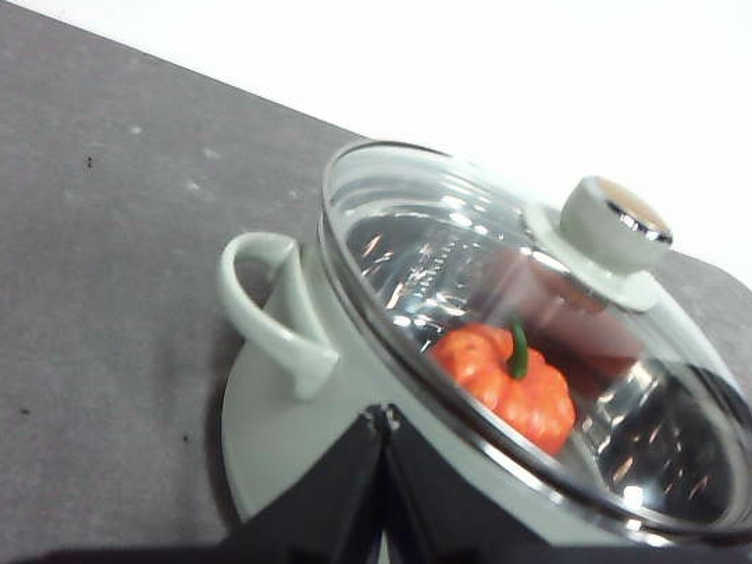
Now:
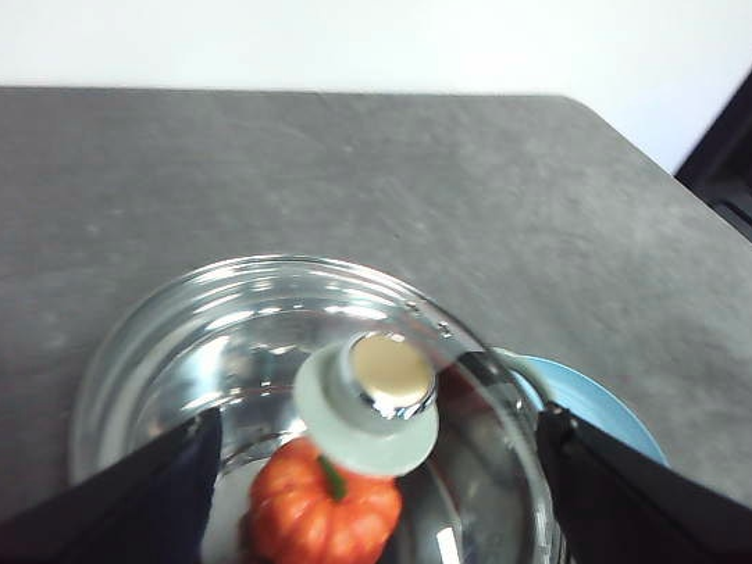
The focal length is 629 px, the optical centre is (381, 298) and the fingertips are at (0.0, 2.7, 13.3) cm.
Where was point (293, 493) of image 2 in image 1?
[475, 352]
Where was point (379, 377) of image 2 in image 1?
[621, 200]
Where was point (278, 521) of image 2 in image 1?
[458, 368]
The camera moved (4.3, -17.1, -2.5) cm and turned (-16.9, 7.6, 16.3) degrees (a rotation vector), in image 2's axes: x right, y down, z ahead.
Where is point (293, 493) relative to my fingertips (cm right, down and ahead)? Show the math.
Same point in image 1: (475, 352)
Lens distortion: small
With the camera's turn undone = (475, 352) rotated by (16.9, -7.6, -16.3) degrees = (377, 150)
Parallax in y = 150 - 493 = -343 px
Pixels from centre = 150 - 298 = -148 px
Depth = (focal length · move down - pixels from centre · move ahead) / parallax = (629 · (-17.1) - (-148) · (-2.5)) / (-343) = (-10755.9 - 370) / (-343) = -11125.9 / (-343) = 32.4 cm
Right of the camera = (x - centre x) · depth / focal length = (293 - 381) · 32.4 / 629 = -4.5 cm
Down from the camera = (y - centre y) · depth / focal length = (493 - 298) · 32.4 / 629 = 10.0 cm
Offset = (right, down, depth) - fingertips = (-4.5, 10.0, 32.4) - (0.0, 2.7, 13.3) = (-4.5, 7.3, 19.1) cm
Between the fingers? no
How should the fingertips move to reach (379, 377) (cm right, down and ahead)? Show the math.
Same point in image 1: (621, 200)
Lens distortion: small
With the camera's turn undone = (621, 200) rotated by (16.9, -7.6, -16.3) degrees = (484, -54)
Parallax in y = -54 - 377 = -431 px
Pixels from centre = -54 - 298 = -352 px
Depth = (focal length · move down - pixels from centre · move ahead) / parallax = (629 · (-17.1) - (-352) · (-2.5)) / (-431) = (-10755.9 - 880) / (-431) = -11635.9 / (-431) = 27.0 cm
Right of the camera = (x - centre x) · depth / focal length = (379 - 381) · 27.0 / 629 = -0.1 cm
Down from the camera = (y - centre y) · depth / focal length = (377 - 298) · 27.0 / 629 = 3.4 cm
Offset = (right, down, depth) - fingertips = (-0.1, 3.4, 27.0) - (0.0, 2.7, 13.3) = (-0.1, 0.7, 13.7) cm
Between the fingers? no
